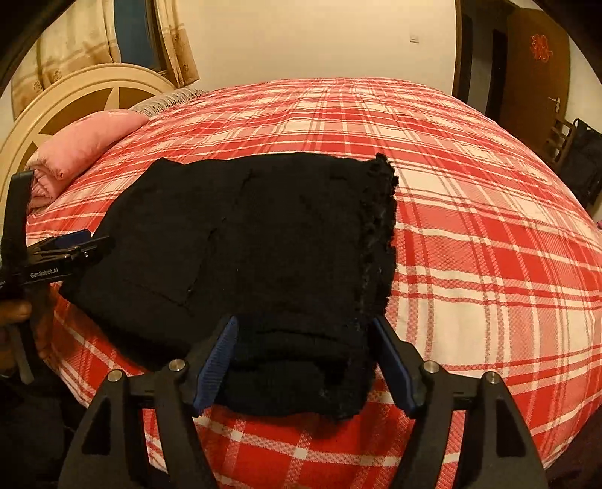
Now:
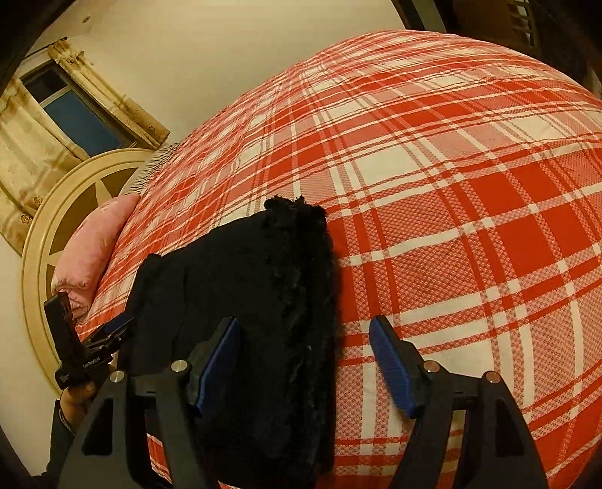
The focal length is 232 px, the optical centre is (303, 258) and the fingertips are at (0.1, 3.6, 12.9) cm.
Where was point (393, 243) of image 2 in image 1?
[426, 227]
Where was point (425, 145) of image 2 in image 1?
[453, 183]
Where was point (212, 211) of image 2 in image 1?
[250, 152]
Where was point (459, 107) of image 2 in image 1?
[481, 173]
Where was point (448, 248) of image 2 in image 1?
[462, 244]
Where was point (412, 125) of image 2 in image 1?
[446, 168]
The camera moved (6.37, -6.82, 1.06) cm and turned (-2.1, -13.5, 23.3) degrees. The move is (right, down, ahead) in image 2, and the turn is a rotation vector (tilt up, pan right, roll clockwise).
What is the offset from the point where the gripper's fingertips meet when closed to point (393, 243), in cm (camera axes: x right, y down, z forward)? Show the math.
In image 1: (426, 227)
Lens distortion: too large to triangulate
Depth by eye ≈ 13.1 cm
Right of the camera ≈ 5.4 cm
Down from the camera ≈ -0.9 cm
Offset = (right, down, depth) - fingertips = (5.4, -0.9, 13.1) - (0.1, 3.6, 12.9) = (5.3, -4.5, 0.2) cm
Would the fingertips close on that exact spot? no
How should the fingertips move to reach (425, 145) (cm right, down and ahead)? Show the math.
In image 1: (453, 183)
Lens distortion: too large to triangulate
Depth by eye ≈ 15.8 cm
Right of the camera ≈ 10.3 cm
Down from the camera ≈ -9.5 cm
Offset = (right, down, depth) - fingertips = (10.3, -9.5, 15.8) - (0.1, 3.6, 12.9) = (10.2, -13.1, 2.9) cm
Would the fingertips close on that exact spot? no
